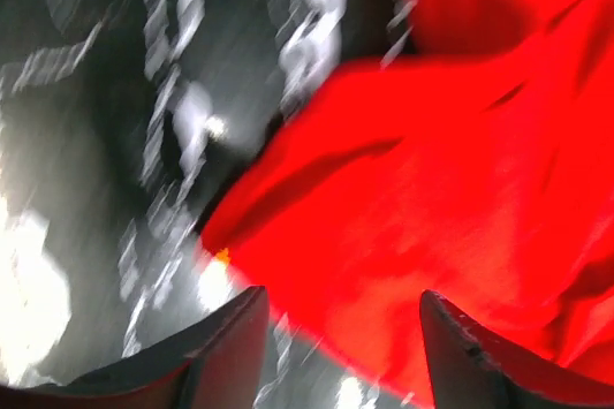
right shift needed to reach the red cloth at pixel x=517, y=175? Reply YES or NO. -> YES
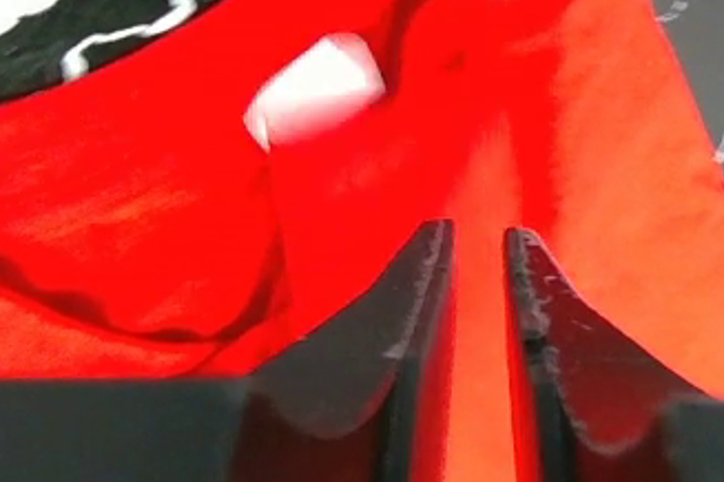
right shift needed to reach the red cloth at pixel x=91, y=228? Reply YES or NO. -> NO
